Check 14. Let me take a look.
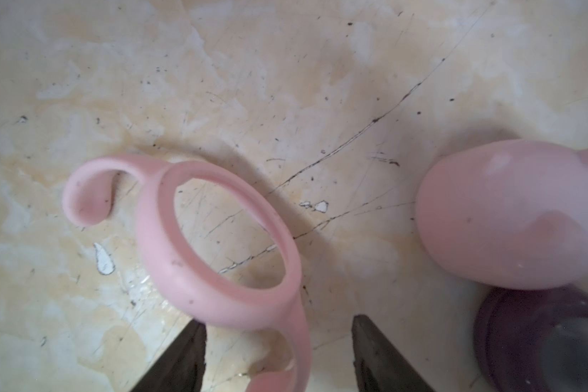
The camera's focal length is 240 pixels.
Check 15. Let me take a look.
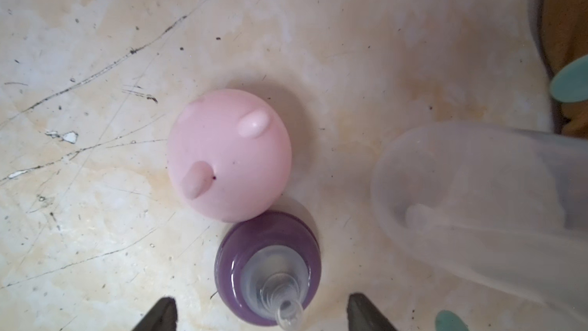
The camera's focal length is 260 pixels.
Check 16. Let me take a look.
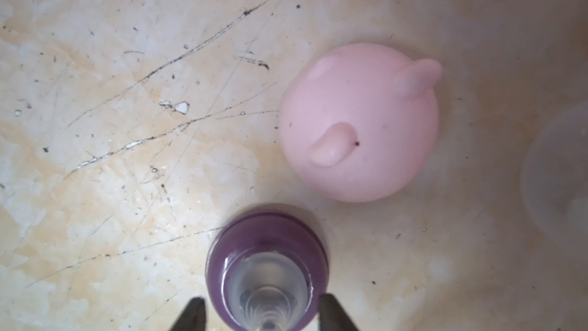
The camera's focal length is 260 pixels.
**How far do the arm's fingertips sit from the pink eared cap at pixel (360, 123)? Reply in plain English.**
Around 7.5 centimetres to the pink eared cap at pixel (360, 123).

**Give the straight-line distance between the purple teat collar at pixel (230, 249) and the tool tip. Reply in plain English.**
Looks like 4.0 centimetres.

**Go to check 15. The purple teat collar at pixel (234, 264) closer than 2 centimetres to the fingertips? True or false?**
false

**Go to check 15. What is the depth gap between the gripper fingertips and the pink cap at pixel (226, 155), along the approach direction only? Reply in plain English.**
4.1 centimetres from the fingertips.

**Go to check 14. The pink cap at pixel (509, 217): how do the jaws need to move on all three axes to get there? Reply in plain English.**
You'd move 9.0 centimetres right, 4.1 centimetres up and 1.9 centimetres forward.

